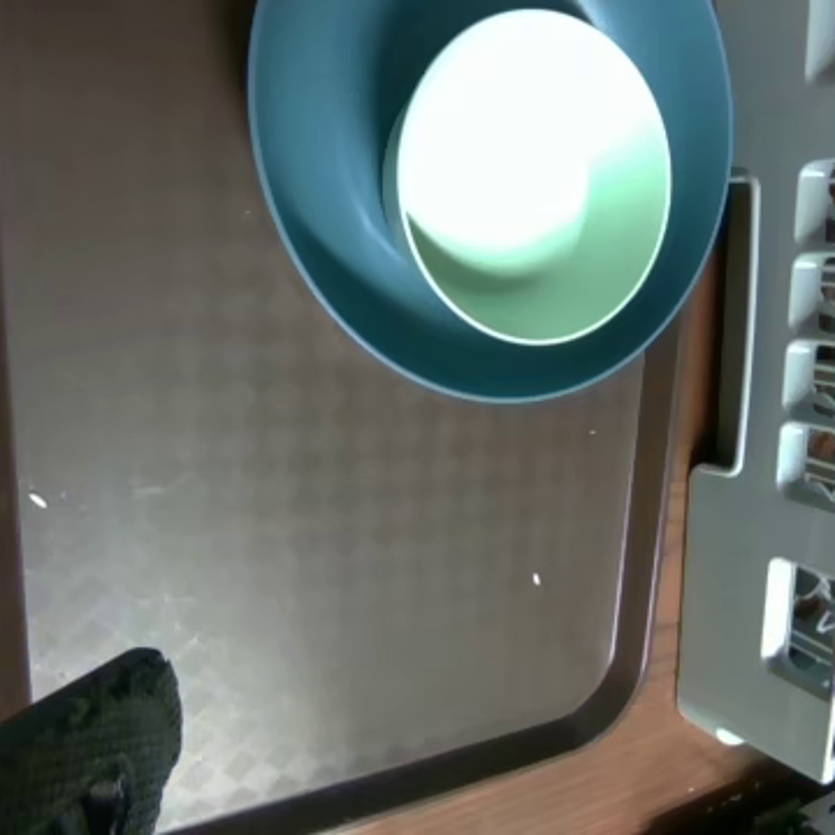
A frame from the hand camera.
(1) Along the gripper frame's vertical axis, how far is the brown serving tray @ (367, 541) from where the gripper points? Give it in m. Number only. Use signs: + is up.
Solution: -0.120
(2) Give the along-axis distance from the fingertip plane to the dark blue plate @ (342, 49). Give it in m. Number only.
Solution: 0.237
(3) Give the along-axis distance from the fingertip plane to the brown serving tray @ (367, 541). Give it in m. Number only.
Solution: 0.200
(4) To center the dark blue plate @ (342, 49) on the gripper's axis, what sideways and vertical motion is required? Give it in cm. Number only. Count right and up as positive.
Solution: [-5.9, 7.3]
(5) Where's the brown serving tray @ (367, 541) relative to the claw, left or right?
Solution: left
